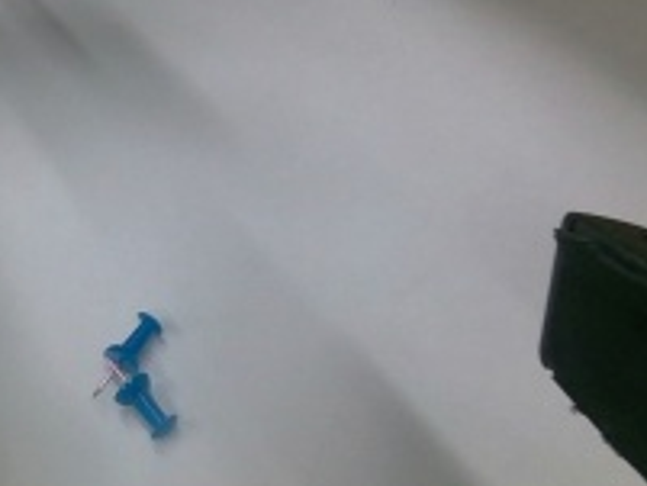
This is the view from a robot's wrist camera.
Say whether pixel (x=336, y=259) is located less than 400 millimeters from the camera that shot this. (Y/N)
Answer: Y
What's the length of the vector from the pushpins at (x=136, y=381) to pixel (x=529, y=1), in mm? Number only.
Answer: 160
Compute the depth of the pushpins at (x=136, y=381) in camera coordinates. Report lengths in mm. Number only.
Answer: 155
how far away is pixel (x=532, y=442) from the camera in this shot
Report lengths in mm. Number only.
Answer: 151
i need the depth for pixel (x=310, y=17)
Report lengths in mm. Number only.
Answer: 224
Camera-to-pixel (x=323, y=233) range, in mm? Number only.
Answer: 180
the depth at pixel (x=284, y=27), in mm? Number only.
Answer: 223
Tell me how far into the scene pixel (x=168, y=149) sits, measured from the camera. Report lengths in mm. Number only.
Answer: 197
